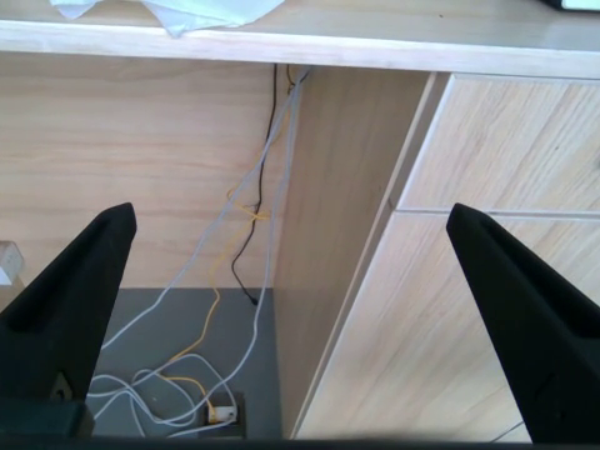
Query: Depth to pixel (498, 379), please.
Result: 0.63 m
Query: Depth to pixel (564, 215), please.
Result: 0.46 m
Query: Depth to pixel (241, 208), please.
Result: 0.98 m
